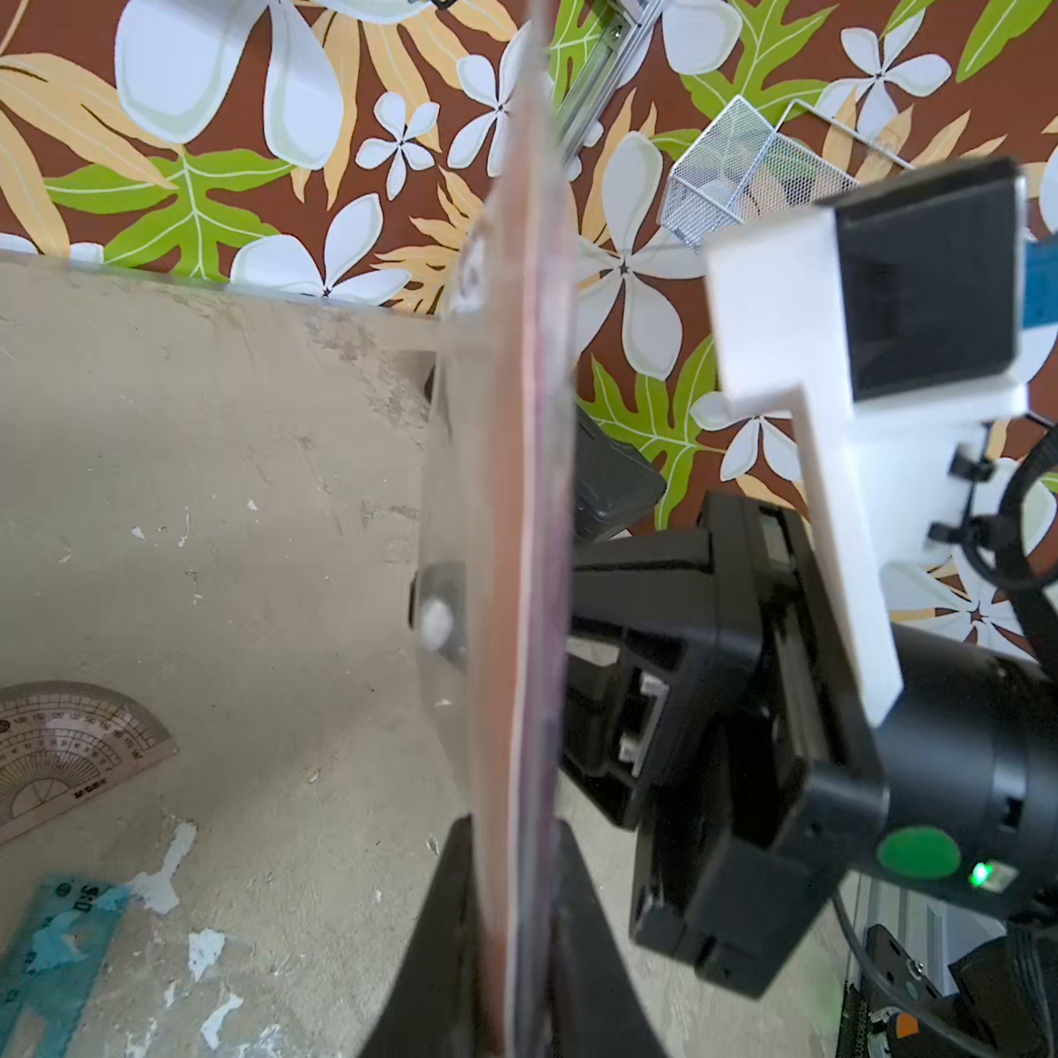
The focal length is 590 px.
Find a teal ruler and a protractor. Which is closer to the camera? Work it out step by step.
Teal ruler: pixel (55, 957), depth: about 20.5 cm
Protractor: pixel (31, 747), depth: about 23.8 cm
Compare the depths: 20.5 < 23.8
Closer to the camera: teal ruler
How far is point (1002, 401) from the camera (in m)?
0.095
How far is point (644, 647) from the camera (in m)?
0.132
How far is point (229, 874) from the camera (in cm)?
25.0
